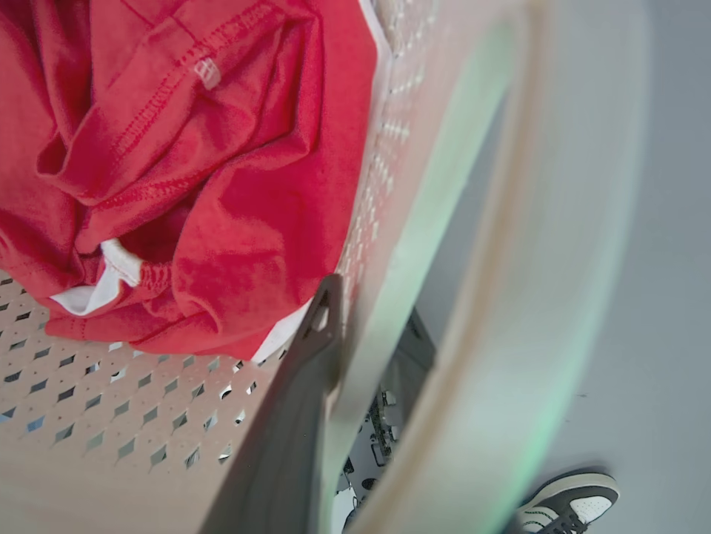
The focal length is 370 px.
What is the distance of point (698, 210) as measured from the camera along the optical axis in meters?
0.393

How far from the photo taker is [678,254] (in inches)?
15.78

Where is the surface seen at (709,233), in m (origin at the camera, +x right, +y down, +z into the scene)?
(0.393, -0.037, 0.394)

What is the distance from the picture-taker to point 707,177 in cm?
38.5

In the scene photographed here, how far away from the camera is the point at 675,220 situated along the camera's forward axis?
0.397 m

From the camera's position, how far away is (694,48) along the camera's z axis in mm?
348

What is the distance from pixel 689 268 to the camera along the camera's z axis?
397mm

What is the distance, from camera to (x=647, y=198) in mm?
395

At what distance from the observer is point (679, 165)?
38.4 centimetres

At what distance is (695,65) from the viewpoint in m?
0.354
